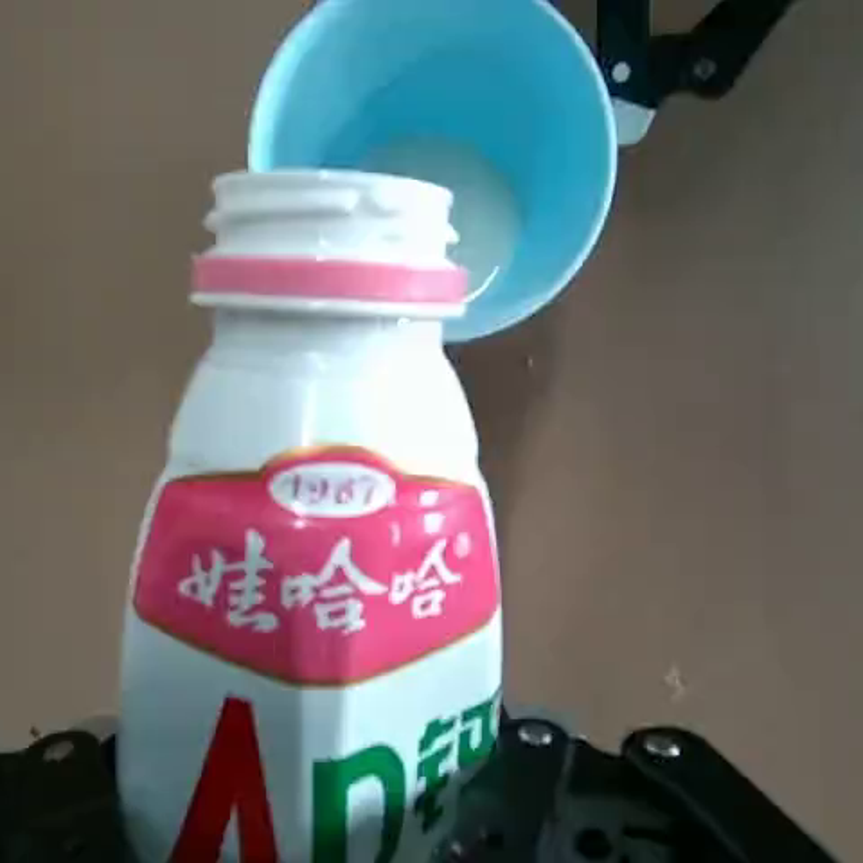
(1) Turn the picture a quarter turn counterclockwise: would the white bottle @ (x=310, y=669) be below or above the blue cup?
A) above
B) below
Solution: B
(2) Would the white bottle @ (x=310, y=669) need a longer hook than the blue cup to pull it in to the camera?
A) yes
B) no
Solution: B
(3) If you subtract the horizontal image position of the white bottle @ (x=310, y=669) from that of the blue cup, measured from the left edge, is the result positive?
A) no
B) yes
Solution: B
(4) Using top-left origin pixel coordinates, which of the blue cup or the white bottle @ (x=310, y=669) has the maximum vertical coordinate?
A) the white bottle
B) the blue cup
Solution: A
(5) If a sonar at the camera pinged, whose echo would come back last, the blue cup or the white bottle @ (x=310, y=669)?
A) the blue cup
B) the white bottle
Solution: A
